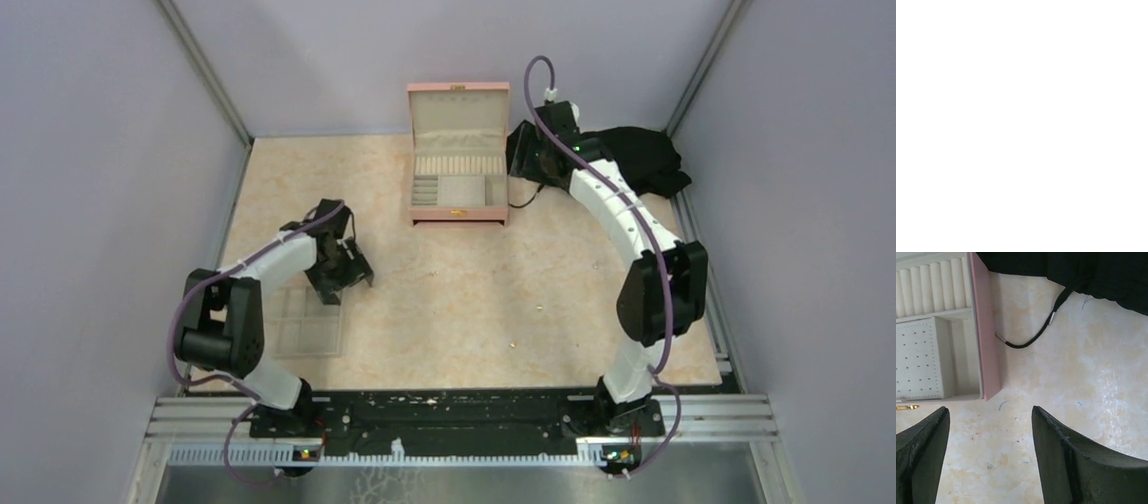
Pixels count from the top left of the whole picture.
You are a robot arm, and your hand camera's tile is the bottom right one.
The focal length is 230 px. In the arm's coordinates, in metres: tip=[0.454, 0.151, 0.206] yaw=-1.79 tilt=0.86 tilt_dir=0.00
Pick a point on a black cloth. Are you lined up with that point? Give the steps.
Black cloth: pixel (1115, 283)
Going straight down, the gripper lands at: (1024, 389)
Offset right in the picture: about 0.101 m
Offset up in the picture: about 0.116 m
Picture right, in the arm's axes = (cos(yaw), sin(yaw)) = (cos(-1.79), sin(-1.79)) = (-0.217, -0.976)
Picture up, in the arm's axes = (-sin(yaw), cos(yaw)) = (0.976, -0.217)
Move = offset right * picture right + offset up * picture up = 0.101 * (-0.217, -0.976) + 0.116 * (0.976, -0.217) = (0.091, -0.124) m
Target = tip + move = (0.454, 0.151) + (0.091, -0.124) = (0.545, 0.027) m
Length of the move = sqrt(0.091^2 + (-0.124)^2) = 0.154 m
Lined up (within 0.02 m)? 0.154 >= 0.02, so no
